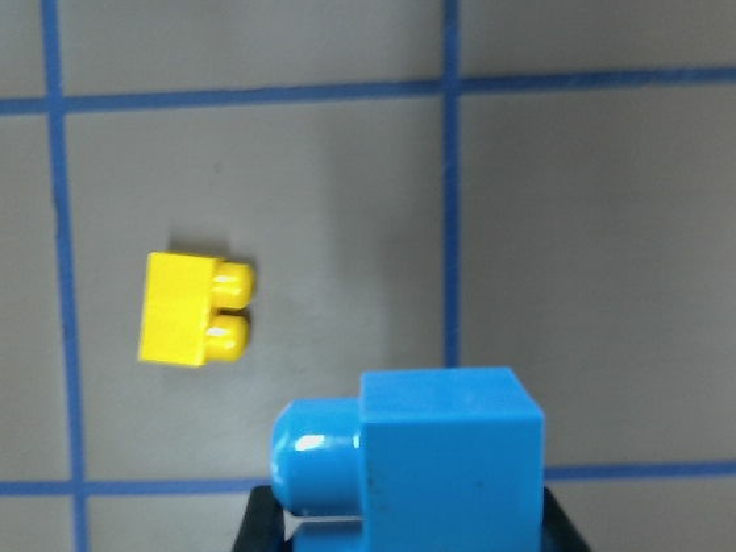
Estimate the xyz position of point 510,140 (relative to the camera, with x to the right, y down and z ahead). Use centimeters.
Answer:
(9.4, -9.0, 41.0)

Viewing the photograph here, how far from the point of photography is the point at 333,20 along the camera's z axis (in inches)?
16.07

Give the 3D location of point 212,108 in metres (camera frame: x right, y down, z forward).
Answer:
(-0.103, -0.111, 0.408)

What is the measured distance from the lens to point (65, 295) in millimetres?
409

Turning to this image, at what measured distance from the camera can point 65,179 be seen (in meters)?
0.408

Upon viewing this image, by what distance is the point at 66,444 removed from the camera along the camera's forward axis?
41.1 cm

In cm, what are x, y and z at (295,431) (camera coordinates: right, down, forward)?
(-1.6, 3.5, 13.8)

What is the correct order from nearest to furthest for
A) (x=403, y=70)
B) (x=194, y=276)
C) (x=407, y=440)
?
(x=407, y=440) < (x=194, y=276) < (x=403, y=70)

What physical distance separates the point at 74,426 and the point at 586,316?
355 mm

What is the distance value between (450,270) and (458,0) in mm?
177

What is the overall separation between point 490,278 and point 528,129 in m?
0.102

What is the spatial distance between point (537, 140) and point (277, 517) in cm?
33.5

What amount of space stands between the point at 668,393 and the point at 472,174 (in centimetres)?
19.9

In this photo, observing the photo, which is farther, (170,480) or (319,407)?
(170,480)

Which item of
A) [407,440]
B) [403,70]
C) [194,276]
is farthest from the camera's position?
[403,70]

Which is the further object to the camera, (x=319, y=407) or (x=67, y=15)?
(x=67, y=15)

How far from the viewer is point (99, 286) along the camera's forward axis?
0.410 meters

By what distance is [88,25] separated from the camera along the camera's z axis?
40.6 centimetres

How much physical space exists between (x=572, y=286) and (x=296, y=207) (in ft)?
0.631

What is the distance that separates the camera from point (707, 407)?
16.34 inches

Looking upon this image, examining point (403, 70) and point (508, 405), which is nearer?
point (508, 405)

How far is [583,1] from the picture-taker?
408mm

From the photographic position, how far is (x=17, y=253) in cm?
40.9
